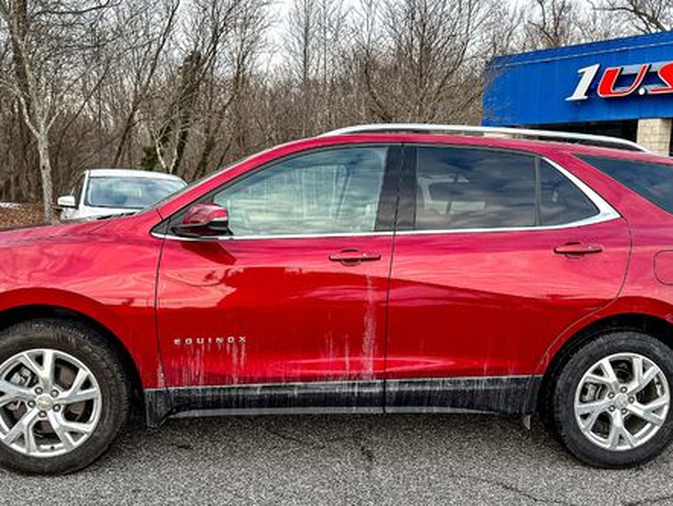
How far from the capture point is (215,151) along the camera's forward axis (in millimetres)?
31278

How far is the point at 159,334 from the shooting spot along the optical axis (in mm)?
3173

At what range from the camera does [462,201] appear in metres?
3.46

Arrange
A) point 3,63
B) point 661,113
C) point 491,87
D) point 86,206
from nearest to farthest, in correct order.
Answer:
point 86,206
point 3,63
point 661,113
point 491,87

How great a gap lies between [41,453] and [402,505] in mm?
1777

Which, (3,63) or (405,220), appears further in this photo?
(3,63)

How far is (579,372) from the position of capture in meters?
3.40

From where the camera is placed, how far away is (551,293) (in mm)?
3347

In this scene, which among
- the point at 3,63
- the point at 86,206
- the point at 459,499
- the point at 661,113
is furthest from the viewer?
the point at 661,113

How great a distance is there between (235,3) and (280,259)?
82.3ft

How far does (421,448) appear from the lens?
366 cm

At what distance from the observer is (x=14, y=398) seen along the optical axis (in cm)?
313

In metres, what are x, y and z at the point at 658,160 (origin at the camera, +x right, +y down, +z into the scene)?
(1.81, -0.52, 3.72)

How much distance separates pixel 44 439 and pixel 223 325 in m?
1.07

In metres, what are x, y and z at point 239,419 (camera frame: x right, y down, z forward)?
(-0.60, 1.04, 4.01)

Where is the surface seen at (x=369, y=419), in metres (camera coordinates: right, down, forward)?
(0.21, 1.05, 4.09)

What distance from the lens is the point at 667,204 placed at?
360cm

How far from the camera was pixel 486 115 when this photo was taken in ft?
74.6

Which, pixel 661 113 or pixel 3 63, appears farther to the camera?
pixel 661 113

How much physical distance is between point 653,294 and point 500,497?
51.9 inches

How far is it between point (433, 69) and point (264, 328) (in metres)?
18.3

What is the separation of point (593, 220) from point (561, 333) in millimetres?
623

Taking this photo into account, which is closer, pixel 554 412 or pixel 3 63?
pixel 554 412
